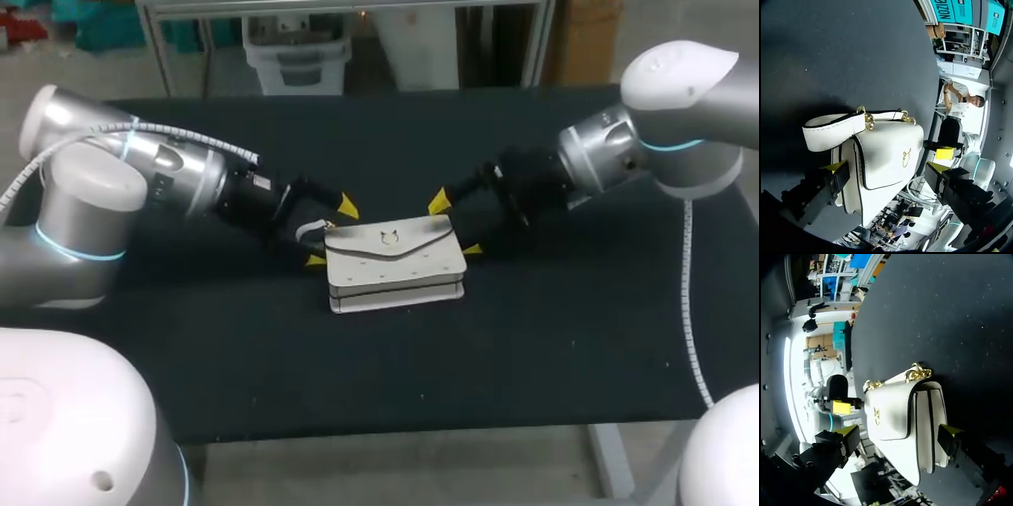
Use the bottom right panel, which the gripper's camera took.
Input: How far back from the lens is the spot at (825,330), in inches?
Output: 106.3 in
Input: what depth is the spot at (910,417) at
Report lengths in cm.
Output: 10.9 cm
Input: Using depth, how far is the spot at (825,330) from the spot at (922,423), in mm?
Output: 3535 mm
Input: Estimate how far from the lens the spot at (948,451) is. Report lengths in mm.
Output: 69 mm
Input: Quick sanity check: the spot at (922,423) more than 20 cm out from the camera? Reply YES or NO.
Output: NO
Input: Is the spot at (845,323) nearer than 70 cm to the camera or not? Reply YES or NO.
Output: NO
